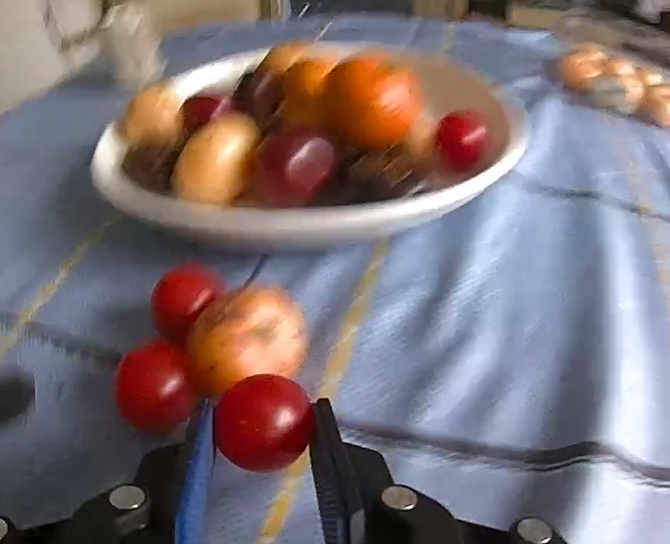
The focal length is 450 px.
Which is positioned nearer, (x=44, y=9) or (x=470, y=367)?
(x=470, y=367)

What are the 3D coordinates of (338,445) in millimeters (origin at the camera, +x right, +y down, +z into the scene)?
(2, 39, 98)

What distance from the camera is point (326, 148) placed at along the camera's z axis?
0.660 ft

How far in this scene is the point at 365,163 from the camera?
0.200 metres

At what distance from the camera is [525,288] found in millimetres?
185

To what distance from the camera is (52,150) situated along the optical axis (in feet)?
1.101

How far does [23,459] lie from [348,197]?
0.176m

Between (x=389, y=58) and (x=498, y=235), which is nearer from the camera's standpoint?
(x=498, y=235)

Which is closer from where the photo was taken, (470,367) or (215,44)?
(470,367)

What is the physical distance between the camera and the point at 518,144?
20.4 centimetres

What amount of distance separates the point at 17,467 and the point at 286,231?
14.1cm

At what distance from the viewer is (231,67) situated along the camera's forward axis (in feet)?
1.095

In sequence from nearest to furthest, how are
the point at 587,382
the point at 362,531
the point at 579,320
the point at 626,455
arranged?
the point at 362,531 → the point at 626,455 → the point at 587,382 → the point at 579,320

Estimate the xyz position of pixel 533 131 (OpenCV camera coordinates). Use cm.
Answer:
(14.6, -10.1, 29.1)

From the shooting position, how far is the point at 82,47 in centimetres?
126.9

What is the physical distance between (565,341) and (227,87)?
29.9cm

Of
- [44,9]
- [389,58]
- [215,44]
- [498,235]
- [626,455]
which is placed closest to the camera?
[626,455]

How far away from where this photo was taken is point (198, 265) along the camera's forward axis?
20.5 cm

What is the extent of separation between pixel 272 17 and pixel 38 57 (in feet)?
2.566

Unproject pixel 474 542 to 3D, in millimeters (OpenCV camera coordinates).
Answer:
(29, 50, 72)

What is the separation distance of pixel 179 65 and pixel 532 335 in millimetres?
481

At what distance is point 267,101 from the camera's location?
282mm

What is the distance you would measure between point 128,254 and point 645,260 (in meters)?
0.271
